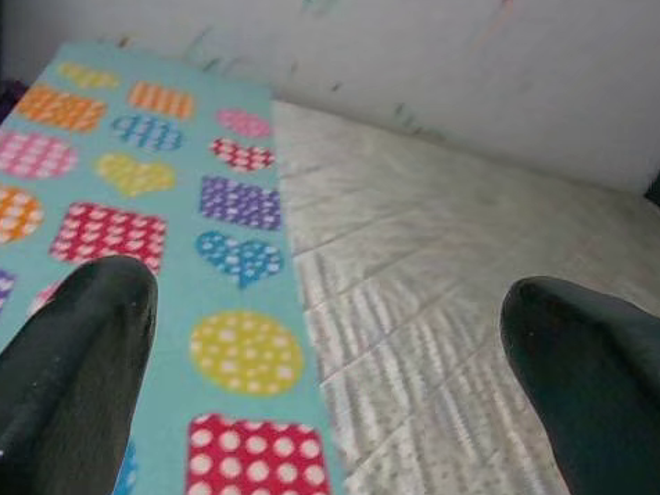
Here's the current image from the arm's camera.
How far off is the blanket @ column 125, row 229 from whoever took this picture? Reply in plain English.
Depth: 74.4 cm.

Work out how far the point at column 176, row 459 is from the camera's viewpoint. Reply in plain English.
Around 49.1 cm.

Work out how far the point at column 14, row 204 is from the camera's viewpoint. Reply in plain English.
It's about 70.5 cm away.

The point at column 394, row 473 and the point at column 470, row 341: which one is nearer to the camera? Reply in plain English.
The point at column 394, row 473 is nearer.

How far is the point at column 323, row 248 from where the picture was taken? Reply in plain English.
Estimated at 88.2 cm.

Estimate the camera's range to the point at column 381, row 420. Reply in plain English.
That's 61.9 cm.

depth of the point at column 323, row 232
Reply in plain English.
The camera is 92.5 cm from the point at column 323, row 232.

